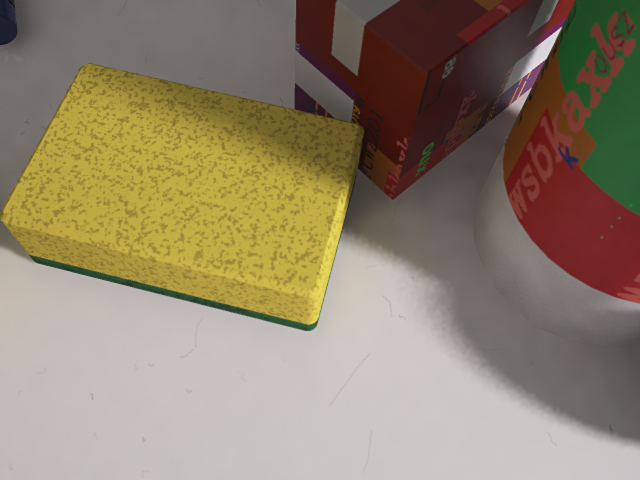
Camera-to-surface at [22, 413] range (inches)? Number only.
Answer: 8.5
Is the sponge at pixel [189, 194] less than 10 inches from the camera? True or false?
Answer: true
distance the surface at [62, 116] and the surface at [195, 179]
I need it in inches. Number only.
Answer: 2.1
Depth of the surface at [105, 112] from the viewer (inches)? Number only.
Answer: 9.1
